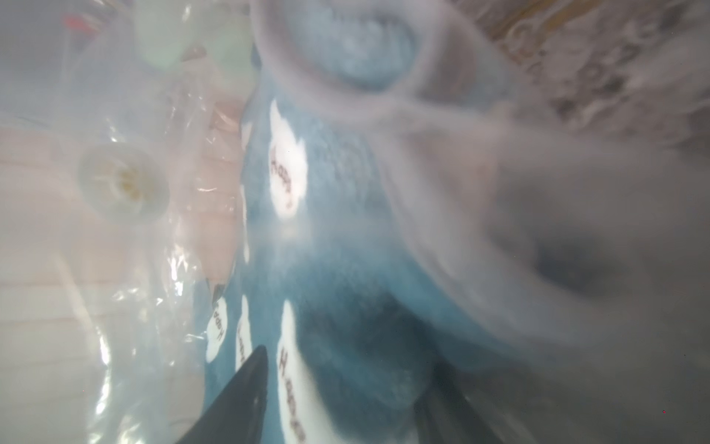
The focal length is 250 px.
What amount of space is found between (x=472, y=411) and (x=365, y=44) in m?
0.09

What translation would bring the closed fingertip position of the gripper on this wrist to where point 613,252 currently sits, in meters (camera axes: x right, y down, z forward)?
(0.056, -0.044, -0.043)

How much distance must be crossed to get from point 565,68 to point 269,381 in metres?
0.13

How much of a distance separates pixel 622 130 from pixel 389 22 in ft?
0.19

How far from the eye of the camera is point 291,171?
84mm

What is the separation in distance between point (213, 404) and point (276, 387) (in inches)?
1.06

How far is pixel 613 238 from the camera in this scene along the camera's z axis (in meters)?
0.05

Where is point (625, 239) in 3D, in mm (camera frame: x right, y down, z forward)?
(58, 4, 51)

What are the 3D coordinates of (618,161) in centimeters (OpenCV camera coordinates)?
(5.9, -1.1, 5.3)

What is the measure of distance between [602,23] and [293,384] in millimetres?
125

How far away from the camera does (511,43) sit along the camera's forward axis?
2.93 inches

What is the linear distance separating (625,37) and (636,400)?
71 millimetres

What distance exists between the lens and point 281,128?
8.8cm

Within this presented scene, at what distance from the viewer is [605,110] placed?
0.06 meters

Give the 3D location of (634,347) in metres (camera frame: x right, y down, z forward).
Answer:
(0.058, 0.023, 0.049)

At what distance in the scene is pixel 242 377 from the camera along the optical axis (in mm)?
77

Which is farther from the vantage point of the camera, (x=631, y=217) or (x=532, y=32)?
(x=532, y=32)

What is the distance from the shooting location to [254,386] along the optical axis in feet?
0.26

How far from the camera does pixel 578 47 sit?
2.46 inches

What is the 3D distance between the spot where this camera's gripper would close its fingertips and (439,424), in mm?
40

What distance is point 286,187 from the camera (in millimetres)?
91
